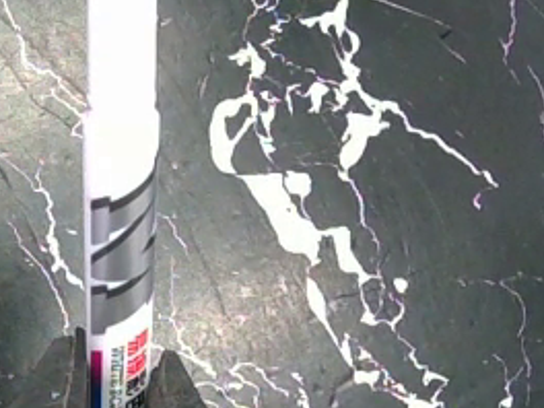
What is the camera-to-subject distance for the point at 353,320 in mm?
237

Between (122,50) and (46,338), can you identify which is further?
(46,338)

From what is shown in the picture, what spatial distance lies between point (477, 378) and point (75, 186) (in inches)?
5.24

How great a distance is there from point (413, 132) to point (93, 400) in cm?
15.0

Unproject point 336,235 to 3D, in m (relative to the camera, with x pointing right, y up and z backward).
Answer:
(0.018, -0.009, -0.235)

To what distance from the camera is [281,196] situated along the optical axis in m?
0.229

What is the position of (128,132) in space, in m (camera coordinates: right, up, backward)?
(-0.018, 0.009, -0.099)

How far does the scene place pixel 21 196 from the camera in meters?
0.201

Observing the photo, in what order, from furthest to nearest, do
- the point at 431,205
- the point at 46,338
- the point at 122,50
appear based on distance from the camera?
the point at 431,205 → the point at 46,338 → the point at 122,50

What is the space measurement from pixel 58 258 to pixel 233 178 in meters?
0.053

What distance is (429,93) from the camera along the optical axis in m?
0.249

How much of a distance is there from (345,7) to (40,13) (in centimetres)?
8.6

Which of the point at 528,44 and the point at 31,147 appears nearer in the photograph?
the point at 31,147

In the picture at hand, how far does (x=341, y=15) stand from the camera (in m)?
0.238

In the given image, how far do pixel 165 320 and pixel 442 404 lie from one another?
0.089m

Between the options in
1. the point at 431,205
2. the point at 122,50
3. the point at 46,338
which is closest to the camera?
the point at 122,50

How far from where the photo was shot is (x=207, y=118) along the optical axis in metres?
0.221

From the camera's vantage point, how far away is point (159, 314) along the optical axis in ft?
0.702

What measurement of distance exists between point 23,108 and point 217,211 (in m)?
0.058

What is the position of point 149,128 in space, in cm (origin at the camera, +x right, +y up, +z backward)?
(-1.5, 0.9, -10.1)

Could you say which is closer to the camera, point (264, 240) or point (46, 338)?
point (46, 338)

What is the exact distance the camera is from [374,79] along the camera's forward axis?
0.794 ft

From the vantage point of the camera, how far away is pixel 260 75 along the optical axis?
0.228m
